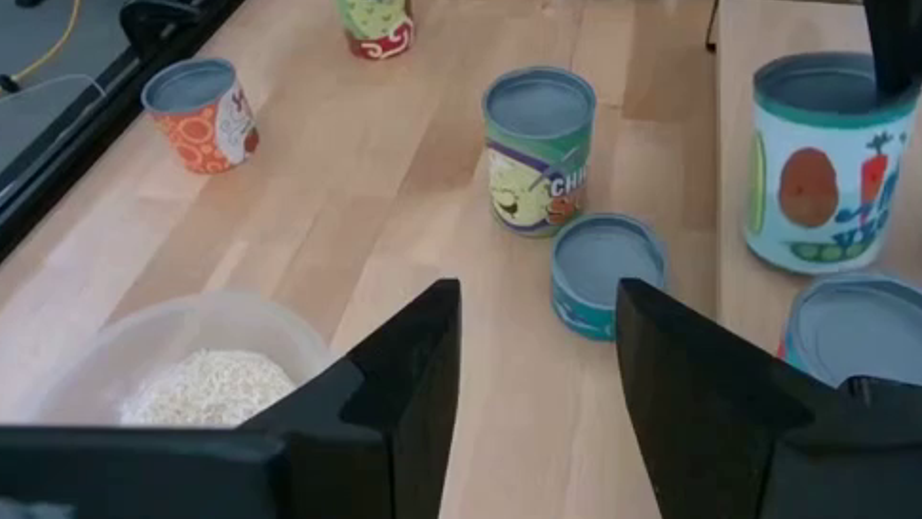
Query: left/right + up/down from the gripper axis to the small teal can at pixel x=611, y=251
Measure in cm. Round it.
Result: Right: 6 cm, then down: 9 cm.
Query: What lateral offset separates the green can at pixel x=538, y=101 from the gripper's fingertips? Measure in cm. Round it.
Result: Right: 2 cm.
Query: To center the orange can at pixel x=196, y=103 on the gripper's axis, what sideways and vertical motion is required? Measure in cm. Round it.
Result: Left: 21 cm, then down: 3 cm.
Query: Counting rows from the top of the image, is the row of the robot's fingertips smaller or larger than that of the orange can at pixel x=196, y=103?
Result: Larger.
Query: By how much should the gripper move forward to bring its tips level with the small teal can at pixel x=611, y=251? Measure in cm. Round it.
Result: 22 cm.
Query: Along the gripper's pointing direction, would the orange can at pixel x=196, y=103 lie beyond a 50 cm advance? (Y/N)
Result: N.
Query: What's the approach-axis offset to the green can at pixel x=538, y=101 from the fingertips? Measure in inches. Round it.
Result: 10 in.
